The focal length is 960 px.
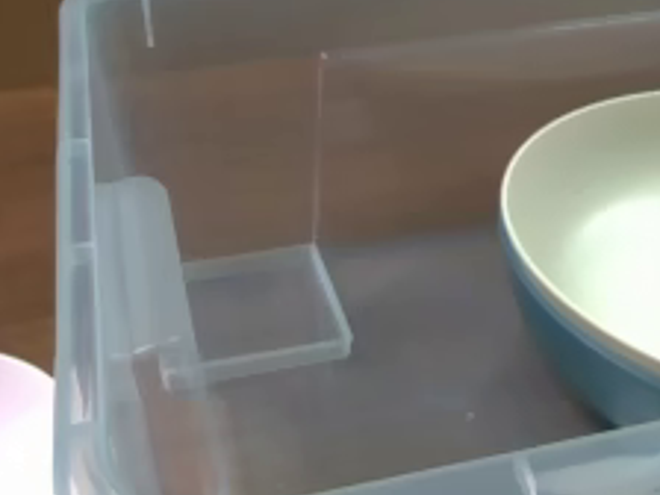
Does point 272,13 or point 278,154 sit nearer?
point 272,13

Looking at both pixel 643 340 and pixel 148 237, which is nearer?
pixel 148 237

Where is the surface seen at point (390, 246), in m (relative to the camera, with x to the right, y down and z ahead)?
(0.028, -0.001, 0.443)

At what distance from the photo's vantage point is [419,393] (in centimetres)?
36.5

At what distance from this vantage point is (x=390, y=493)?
152 mm

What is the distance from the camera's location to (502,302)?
40.8 centimetres

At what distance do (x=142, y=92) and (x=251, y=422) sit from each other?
0.14 m

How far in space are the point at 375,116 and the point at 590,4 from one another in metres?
0.10

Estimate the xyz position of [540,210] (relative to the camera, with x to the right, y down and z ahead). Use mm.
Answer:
(80, -14, 367)

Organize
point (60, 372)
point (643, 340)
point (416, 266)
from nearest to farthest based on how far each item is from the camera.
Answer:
point (60, 372), point (643, 340), point (416, 266)

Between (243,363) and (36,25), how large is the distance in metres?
0.30

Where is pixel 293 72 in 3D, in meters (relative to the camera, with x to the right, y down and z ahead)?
(-0.015, -0.072, 0.389)

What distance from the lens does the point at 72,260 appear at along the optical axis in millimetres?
212

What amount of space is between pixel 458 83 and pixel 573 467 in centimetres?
27.6

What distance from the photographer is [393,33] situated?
1.280 feet

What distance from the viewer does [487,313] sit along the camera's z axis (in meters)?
0.40

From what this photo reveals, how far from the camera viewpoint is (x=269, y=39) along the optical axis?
380 mm

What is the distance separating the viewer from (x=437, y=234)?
44.7 cm

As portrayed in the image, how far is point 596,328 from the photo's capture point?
286 millimetres

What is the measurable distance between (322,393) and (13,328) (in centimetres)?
13.8

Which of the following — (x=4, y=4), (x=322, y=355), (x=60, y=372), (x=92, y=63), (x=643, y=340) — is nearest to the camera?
(x=60, y=372)

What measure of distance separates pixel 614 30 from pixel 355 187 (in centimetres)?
13.2

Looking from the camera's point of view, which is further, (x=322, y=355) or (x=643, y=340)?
(x=322, y=355)
